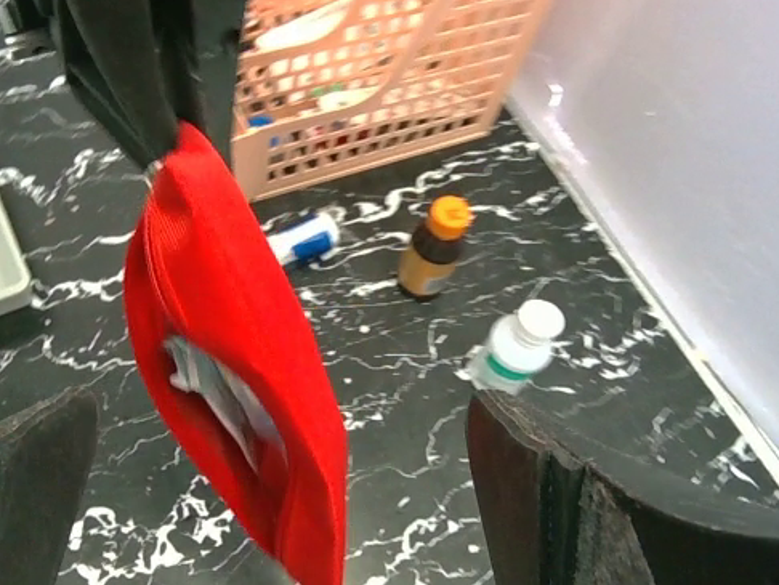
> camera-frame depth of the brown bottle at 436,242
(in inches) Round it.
Depth: 19in.
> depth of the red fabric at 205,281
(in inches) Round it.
Depth: 7in.
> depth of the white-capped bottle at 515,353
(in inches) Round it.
Depth: 18in.
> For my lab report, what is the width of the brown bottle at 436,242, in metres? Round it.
About 0.04m.
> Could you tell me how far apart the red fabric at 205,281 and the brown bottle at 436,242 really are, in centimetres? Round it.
Approximately 33cm.
